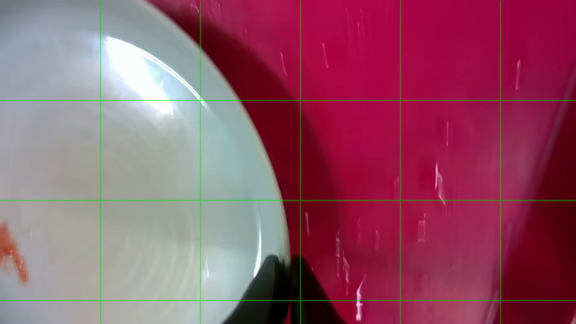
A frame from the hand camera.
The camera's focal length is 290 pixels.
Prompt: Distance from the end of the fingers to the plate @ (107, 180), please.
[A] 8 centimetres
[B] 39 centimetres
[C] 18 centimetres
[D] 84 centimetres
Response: A

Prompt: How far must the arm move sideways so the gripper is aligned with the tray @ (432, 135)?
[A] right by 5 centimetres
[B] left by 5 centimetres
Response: A

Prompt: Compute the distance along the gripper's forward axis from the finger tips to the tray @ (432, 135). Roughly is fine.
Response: 2 centimetres

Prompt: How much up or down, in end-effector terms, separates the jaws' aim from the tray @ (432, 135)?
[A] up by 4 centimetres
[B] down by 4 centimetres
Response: A

